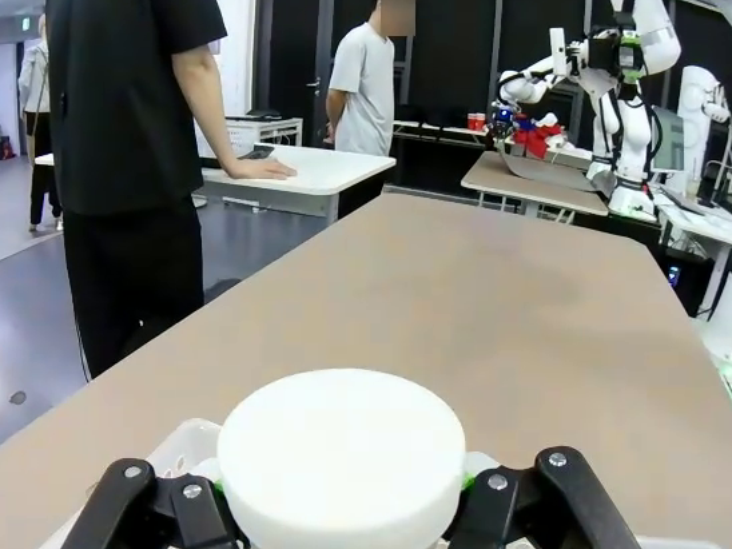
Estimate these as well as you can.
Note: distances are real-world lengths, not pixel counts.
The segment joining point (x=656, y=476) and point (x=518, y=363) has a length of 18.0 centimetres.
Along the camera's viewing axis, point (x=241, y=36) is 518.6 centimetres out.
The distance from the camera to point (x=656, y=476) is 31.0 centimetres.
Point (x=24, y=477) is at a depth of 25.0 centimetres.
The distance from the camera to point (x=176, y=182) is 105.4 centimetres.
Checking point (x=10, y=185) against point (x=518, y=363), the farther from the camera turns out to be point (x=10, y=185).
